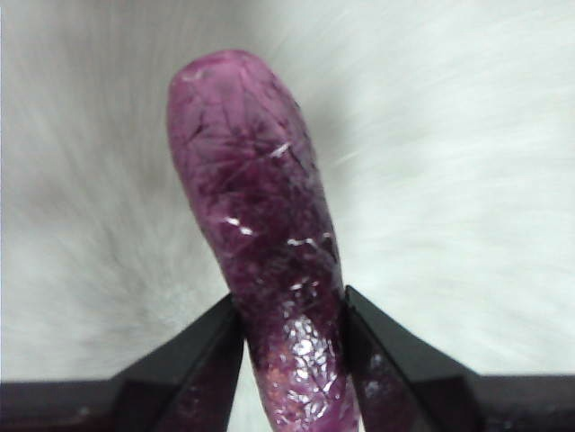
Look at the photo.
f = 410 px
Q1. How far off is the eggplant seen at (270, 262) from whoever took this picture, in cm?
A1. 9.9 centimetres.

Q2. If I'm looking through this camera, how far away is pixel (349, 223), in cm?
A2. 20.2 centimetres.

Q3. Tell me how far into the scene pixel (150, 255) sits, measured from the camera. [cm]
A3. 17.8 centimetres.

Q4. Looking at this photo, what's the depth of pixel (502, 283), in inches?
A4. 9.0 inches.

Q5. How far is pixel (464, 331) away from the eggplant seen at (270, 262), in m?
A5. 0.168 metres.

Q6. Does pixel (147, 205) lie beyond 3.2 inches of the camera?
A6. Yes.

